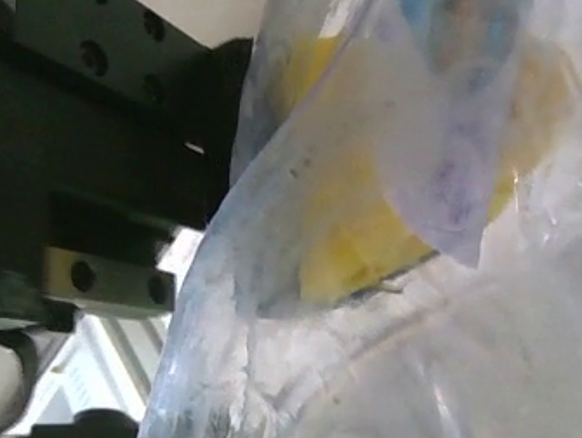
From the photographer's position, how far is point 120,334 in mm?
646

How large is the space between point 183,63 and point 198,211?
0.107 feet

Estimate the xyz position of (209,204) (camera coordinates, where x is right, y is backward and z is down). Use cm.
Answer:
(-1.8, -15.5, -0.3)

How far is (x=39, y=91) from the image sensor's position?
120 mm

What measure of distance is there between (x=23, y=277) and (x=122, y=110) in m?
0.045

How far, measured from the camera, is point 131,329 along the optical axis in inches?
25.13

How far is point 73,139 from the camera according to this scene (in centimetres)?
12.4

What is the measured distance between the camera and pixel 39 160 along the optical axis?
0.380 feet

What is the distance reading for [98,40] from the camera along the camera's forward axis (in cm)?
13.0

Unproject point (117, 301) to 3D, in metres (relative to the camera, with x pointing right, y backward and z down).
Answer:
(-0.032, -0.131, 0.016)

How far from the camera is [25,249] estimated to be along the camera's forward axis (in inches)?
4.15

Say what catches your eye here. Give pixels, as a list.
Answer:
- clear bottle (452, 339)

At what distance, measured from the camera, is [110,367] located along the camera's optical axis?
2.092 ft

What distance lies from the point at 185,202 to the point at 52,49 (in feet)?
0.137

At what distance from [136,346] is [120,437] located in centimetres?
23.6
